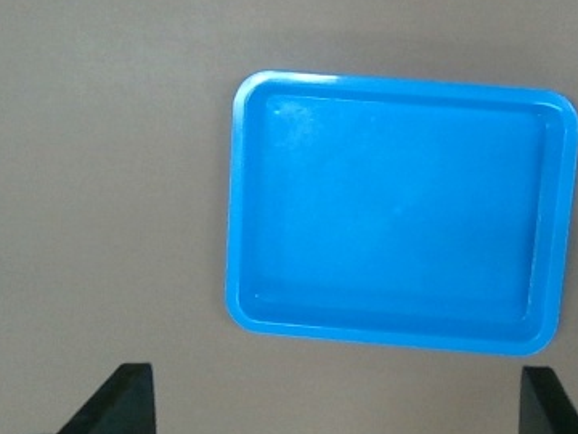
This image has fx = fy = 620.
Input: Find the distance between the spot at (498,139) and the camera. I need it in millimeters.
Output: 595 millimeters.
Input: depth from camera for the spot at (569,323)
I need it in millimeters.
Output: 621 millimeters.
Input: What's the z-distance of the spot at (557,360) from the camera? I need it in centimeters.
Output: 63.1 centimeters.
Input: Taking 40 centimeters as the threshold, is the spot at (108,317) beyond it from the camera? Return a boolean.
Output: True
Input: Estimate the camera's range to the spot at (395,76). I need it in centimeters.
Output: 60.1 centimeters.
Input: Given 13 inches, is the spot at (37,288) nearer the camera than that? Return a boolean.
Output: False
